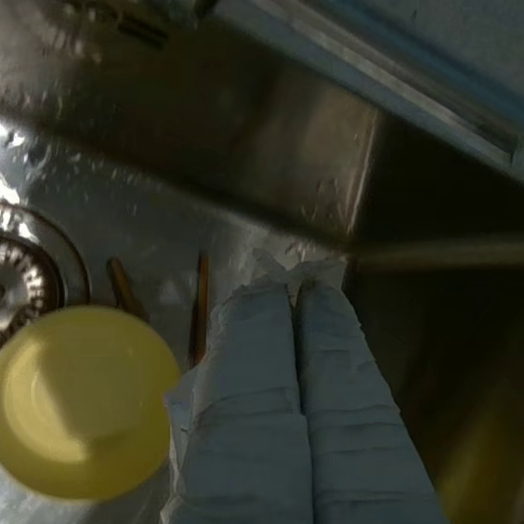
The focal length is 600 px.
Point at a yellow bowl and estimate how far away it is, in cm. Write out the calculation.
Pixel: (84, 370)
Opposite edges: (63, 497), (93, 305)
Size in the image = sqrt((93 - 63)**2 + (497 - 305)**2) = 194 px
True size ~ 12.0 cm
Distance = focal length * true size / size in the image = 600 * 12.0 / 194 = 37.1 cm
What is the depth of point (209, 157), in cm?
34.2
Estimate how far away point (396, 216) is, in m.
0.364
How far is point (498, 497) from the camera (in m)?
0.312
